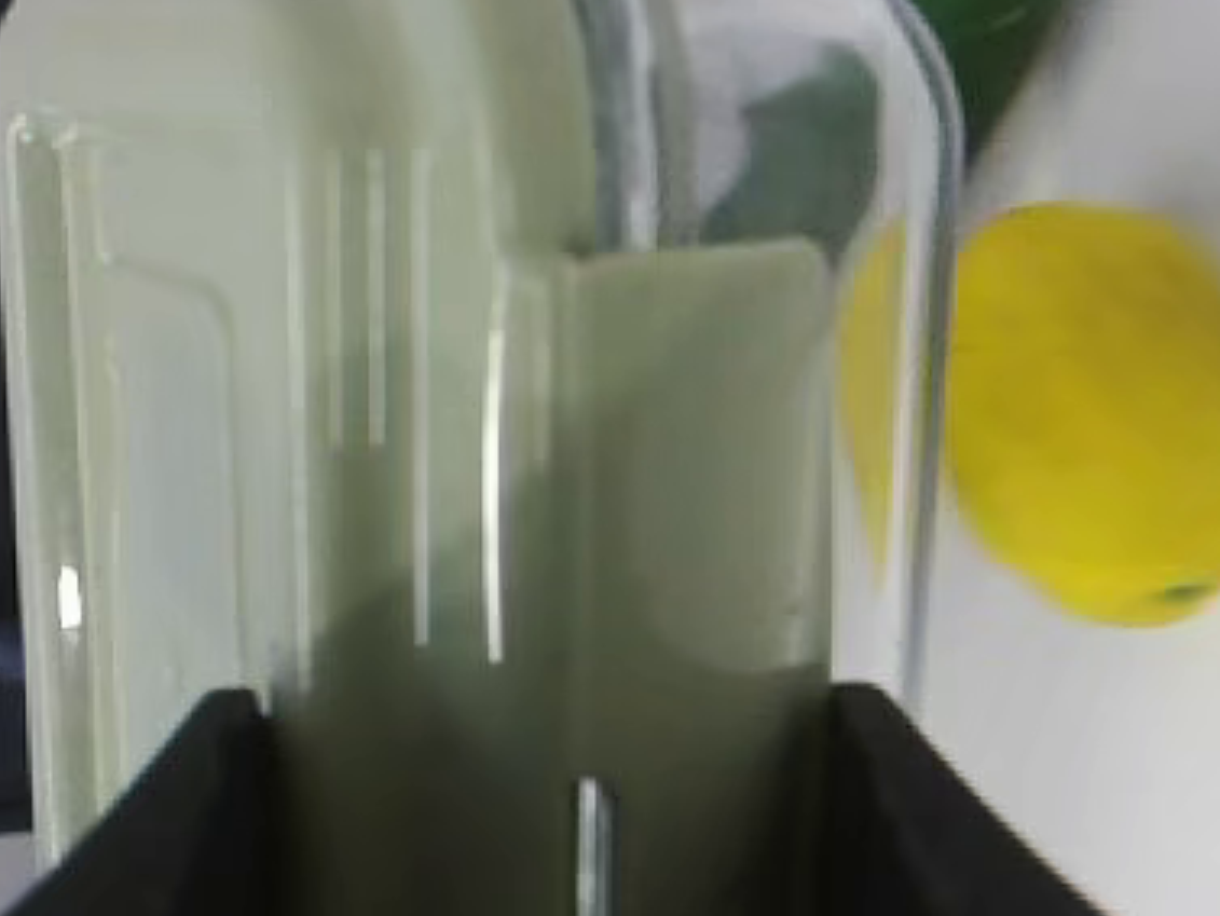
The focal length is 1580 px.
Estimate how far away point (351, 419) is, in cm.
9.4
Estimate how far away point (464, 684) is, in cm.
9.2
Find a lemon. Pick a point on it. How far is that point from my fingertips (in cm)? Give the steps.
Where the fingertips would meet: at (535, 785), depth ≈ 12.1 cm
Lemon: at (1114, 438), depth ≈ 22.1 cm
Forward = object depth - fingertip depth = 22.1 - 12.1 = 10.0 cm
Right of the fingertips ≈ 7.9 cm
Down from the fingertips ≈ -2.7 cm
Straight-line distance = √(forward² + right² + down²) = √(10.0² + 7.9² + (-2.7)²) = 13.0 cm
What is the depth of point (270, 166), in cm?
9.7
